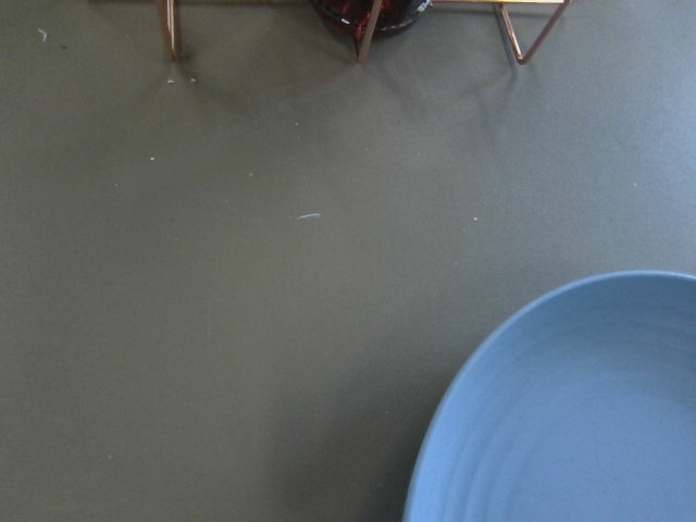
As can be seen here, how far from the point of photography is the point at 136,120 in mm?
221

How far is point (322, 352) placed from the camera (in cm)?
20.0

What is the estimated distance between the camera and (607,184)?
253 millimetres

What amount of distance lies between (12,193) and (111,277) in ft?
0.177

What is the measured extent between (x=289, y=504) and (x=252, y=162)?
13.9 cm

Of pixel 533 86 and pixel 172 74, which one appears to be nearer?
pixel 172 74

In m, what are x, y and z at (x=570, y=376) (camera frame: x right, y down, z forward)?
(0.093, 0.047, 0.213)

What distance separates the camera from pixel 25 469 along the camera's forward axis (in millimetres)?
169

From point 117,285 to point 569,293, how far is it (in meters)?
0.175

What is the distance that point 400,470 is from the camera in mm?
190

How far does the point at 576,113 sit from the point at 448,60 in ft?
0.241

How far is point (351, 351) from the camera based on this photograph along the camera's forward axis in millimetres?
202

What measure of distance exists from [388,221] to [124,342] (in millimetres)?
118

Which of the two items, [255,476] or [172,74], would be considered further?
[172,74]

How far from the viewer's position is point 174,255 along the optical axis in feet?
0.666

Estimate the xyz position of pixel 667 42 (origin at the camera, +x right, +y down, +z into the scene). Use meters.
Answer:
(0.189, -0.131, 0.298)

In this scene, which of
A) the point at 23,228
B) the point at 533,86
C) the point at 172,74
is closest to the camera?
the point at 23,228

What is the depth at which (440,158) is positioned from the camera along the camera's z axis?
24.1cm

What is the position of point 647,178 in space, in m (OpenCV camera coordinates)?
(0.154, -0.044, 0.259)

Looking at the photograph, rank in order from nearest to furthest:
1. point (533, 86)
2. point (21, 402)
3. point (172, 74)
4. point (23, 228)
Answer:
point (21, 402) → point (23, 228) → point (172, 74) → point (533, 86)

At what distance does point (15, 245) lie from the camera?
194 millimetres

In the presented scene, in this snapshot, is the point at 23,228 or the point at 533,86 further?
the point at 533,86

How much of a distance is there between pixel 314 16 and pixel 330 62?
0.029m
